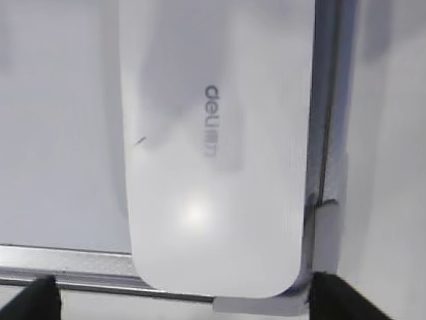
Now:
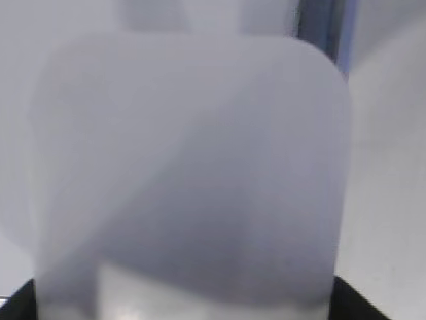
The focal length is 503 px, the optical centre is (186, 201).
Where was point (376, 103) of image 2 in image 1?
[389, 55]
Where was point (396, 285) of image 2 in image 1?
[419, 243]
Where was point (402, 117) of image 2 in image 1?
[417, 68]
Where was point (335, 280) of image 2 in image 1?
on the gripper
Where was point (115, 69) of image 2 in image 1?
out of view
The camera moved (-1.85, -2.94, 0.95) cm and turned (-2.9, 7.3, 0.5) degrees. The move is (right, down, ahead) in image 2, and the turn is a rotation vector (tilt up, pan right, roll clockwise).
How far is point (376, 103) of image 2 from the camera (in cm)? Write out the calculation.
Same point in image 1: (389, 55)
Lens distortion: small
With the camera's turn undone = (389, 55) rotated by (2.9, -7.3, -0.5) degrees = (319, 32)
Disparity in y = 32 - 103 = -71 px
Pixels from centre = 32 - 201 = -169 px
Depth = (focal length · move down - pixels from centre · move ahead) / disparity = (503 · (-2.94) - (-169) · 0.95) / (-71) = (-1478.82 - (-160.55)) / (-71) = -1318.27 / (-71) = 18.6 cm
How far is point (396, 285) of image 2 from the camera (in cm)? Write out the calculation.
Same point in image 1: (419, 243)
Lens distortion: small
With the camera's turn undone = (419, 243) rotated by (2.9, -7.3, -0.5) degrees = (345, 214)
Disparity in y = 214 - 285 = -71 px
Pixels from centre = 214 - 201 = 13 px
Depth = (focal length · move down - pixels from centre · move ahead) / disparity = (503 · (-2.94) - 13 · 0.95) / (-71) = (-1478.82 - 12.35) / (-71) = -1491.17 / (-71) = 21.0 cm
